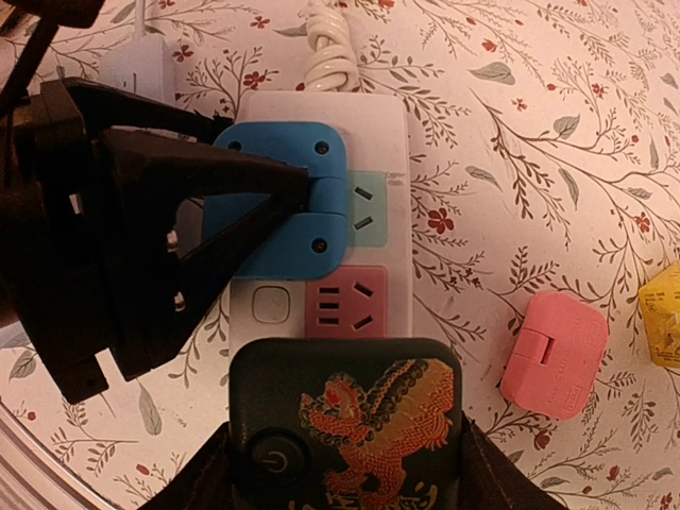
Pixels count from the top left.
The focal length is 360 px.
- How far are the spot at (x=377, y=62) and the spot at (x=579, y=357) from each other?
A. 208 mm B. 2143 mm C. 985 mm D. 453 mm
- A. 208 mm
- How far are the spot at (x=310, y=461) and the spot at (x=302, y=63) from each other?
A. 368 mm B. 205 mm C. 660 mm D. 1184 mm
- B. 205 mm
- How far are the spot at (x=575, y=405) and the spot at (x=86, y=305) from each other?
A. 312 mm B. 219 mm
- B. 219 mm
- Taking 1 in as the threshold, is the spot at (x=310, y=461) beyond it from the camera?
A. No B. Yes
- B. Yes
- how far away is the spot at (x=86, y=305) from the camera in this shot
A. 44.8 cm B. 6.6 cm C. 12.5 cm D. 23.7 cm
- B. 6.6 cm
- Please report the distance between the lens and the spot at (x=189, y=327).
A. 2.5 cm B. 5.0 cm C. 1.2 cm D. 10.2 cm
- D. 10.2 cm
